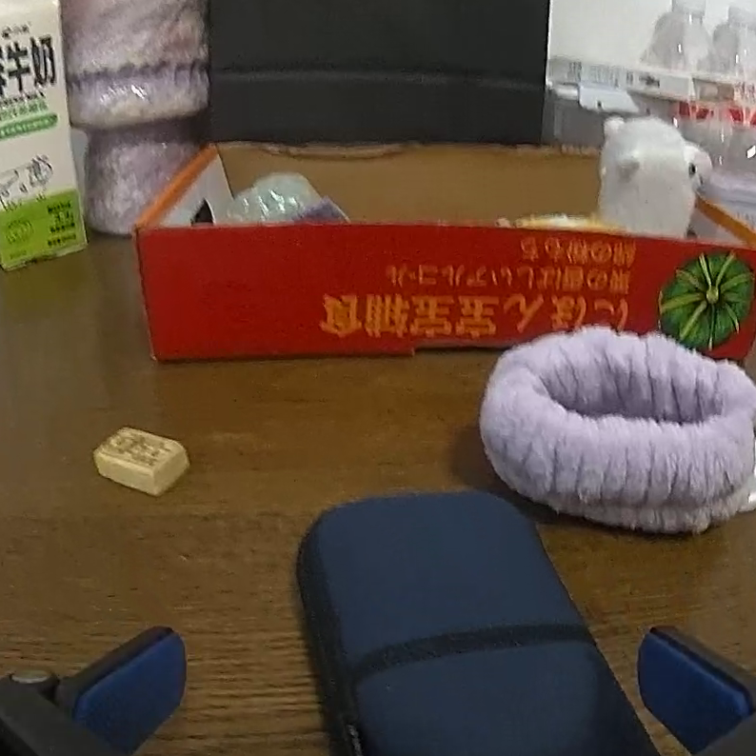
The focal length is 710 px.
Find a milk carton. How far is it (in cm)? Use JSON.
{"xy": [22, 119], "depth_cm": 41.4}
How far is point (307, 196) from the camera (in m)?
0.443
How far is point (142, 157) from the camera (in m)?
0.486
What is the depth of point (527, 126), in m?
0.493
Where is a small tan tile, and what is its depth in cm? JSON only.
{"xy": [141, 459], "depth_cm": 25.2}
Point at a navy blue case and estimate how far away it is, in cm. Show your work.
Pixel: (455, 643)
Edges: (326, 709), (584, 621)
Size in pixels = sqrt((584 - 326)^2 + (709 - 621)^2) = 273 px
Physical size: about 6.9 cm
Distance = focal length * physical size / size in pixels = 710 * 6.9 / 273 = 17.9 cm
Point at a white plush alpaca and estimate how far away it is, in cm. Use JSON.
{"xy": [650, 176], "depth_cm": 33.8}
